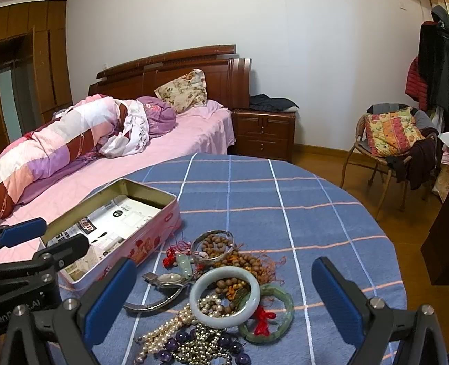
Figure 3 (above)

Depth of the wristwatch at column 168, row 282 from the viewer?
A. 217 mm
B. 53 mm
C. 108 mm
A

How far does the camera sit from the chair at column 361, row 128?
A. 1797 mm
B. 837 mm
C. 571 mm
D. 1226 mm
D

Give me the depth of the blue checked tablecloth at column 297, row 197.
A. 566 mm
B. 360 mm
B

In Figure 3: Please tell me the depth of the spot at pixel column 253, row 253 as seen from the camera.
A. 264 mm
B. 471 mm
A

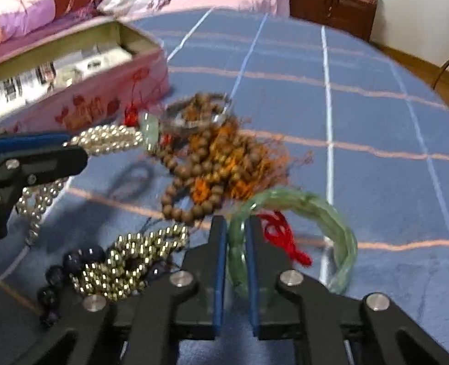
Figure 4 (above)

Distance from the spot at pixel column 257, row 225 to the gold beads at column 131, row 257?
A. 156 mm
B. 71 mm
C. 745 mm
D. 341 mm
B

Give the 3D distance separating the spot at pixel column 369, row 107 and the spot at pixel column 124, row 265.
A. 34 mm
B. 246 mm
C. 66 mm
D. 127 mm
B

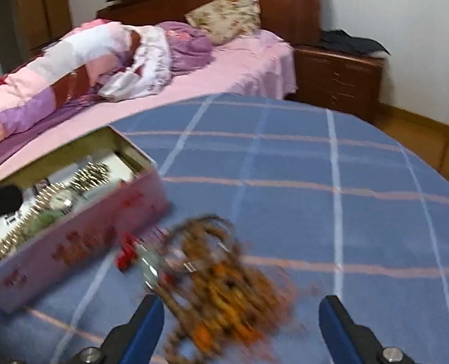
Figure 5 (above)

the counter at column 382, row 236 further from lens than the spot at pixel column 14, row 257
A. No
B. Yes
B

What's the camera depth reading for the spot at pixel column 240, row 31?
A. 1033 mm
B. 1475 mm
B

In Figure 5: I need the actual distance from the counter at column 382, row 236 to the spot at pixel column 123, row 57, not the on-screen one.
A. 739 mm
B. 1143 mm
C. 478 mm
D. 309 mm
B

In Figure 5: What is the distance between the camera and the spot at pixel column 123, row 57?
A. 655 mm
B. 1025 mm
B

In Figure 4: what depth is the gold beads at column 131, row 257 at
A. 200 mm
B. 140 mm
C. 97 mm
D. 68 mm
B

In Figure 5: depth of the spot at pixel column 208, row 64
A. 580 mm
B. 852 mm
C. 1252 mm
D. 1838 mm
C

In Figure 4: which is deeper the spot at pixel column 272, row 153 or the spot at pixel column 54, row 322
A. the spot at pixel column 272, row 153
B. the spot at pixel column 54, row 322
A

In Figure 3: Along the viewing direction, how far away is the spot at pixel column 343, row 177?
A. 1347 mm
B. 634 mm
A

